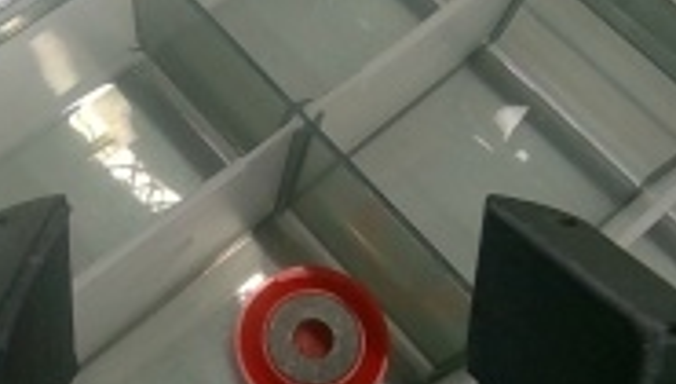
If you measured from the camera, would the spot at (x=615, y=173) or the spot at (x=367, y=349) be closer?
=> the spot at (x=367, y=349)
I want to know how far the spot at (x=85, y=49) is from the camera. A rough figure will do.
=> 16 cm
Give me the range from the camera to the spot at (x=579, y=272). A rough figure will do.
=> 8 cm
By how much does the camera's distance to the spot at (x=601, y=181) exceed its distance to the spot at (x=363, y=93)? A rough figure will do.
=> 4 cm
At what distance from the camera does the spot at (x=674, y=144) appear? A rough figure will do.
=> 19 cm
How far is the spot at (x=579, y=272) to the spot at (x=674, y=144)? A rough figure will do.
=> 12 cm
